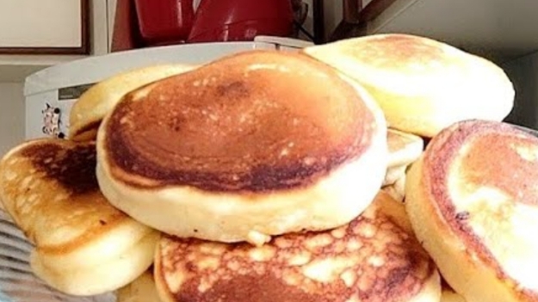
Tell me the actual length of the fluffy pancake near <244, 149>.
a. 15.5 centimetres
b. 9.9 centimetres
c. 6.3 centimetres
b.
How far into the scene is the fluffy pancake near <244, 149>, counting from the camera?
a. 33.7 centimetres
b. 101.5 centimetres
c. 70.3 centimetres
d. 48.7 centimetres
d.
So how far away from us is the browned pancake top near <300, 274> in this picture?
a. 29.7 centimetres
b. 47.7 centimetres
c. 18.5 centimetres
b.
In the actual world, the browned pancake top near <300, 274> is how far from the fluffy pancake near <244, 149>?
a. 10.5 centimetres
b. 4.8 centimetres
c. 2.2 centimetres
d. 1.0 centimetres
b.
